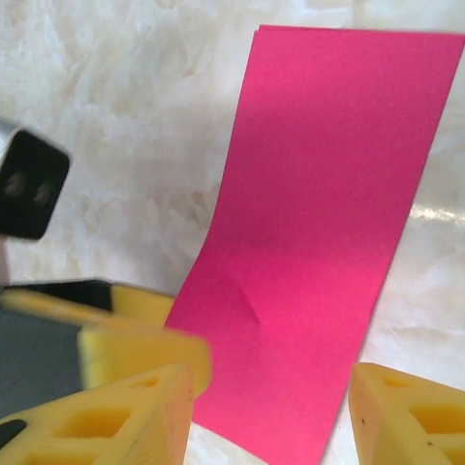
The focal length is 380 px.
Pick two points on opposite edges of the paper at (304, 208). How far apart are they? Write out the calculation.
Actual size ≈ 19.9 cm
Opposite edges: (229, 439), (362, 31)
Apparent size = √((362 - 229)² + (439 - 31)²) = 429 px
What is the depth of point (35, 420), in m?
0.06
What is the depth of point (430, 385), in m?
0.08
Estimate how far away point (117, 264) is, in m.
0.26
